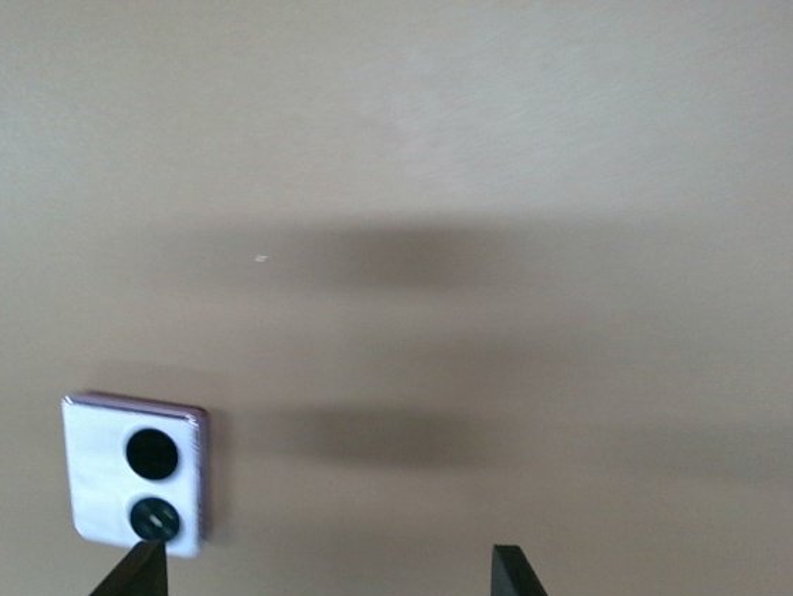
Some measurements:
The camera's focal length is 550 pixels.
The side-to-side move that centers the gripper on the small square lavender-white phone at 138,454 is 10.8 cm to the left.
Along the tool axis, the small square lavender-white phone at 138,454 sits beyond the tool tip by 12.0 cm.
